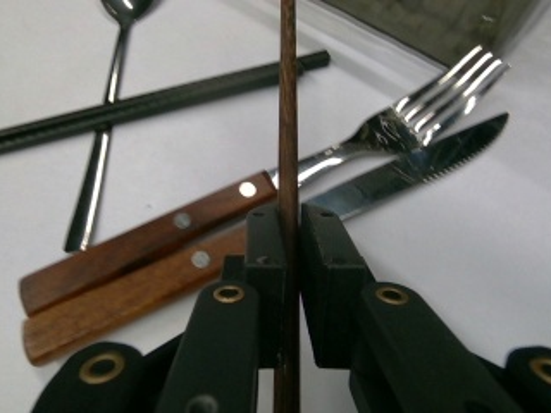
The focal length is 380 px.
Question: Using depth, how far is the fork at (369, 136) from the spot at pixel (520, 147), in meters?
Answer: 0.063

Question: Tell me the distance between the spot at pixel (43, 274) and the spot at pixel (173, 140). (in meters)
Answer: 0.074

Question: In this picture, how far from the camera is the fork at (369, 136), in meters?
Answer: 0.161

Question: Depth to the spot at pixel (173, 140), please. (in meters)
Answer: 0.161

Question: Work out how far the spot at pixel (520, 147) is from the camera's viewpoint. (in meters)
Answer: 0.163

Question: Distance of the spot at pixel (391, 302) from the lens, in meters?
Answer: 0.068

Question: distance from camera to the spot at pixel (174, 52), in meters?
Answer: 0.187

